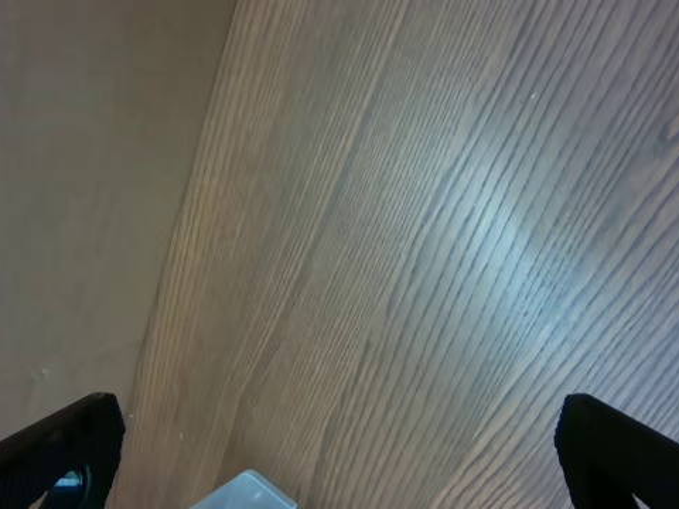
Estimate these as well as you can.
For the point at (303, 149) versus the point at (511, 163), the deeper object is the point at (303, 149).
The z-distance from the camera to the point at (659, 396) is 32.2 centimetres.
Comparing how far the point at (655, 211) and the point at (186, 465) are from the camera, the nearer is the point at (655, 211).
By my estimate, the point at (457, 157) is 36.2 centimetres from the camera.
The point at (501, 354) is at a depth of 36.9 centimetres.
